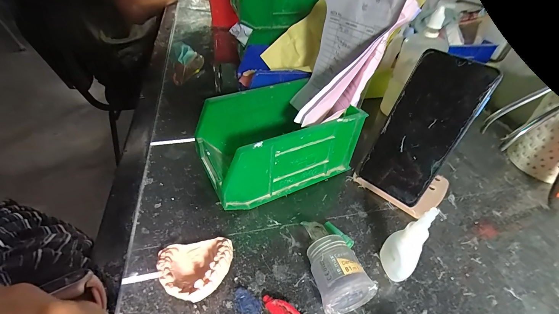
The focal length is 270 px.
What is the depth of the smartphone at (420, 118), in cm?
28.5
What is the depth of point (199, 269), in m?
0.22
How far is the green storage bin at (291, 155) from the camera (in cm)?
31.6
